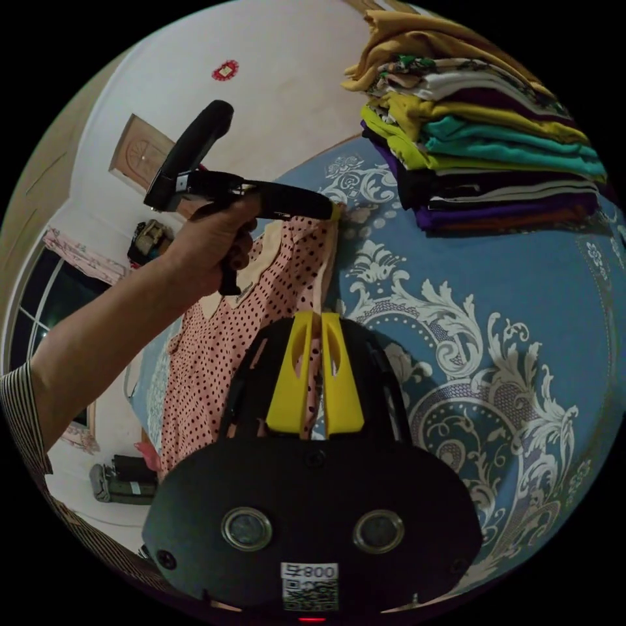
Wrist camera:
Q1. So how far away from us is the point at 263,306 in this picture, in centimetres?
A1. 39.7 centimetres or so.

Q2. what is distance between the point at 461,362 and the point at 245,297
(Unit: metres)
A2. 0.482 metres

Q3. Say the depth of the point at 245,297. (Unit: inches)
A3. Close to 18.5 inches.

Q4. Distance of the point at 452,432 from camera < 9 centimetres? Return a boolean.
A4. False

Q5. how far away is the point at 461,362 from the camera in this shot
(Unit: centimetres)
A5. About 17.2 centimetres.

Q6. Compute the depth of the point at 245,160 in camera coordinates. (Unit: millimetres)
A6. Looks like 2036 millimetres.

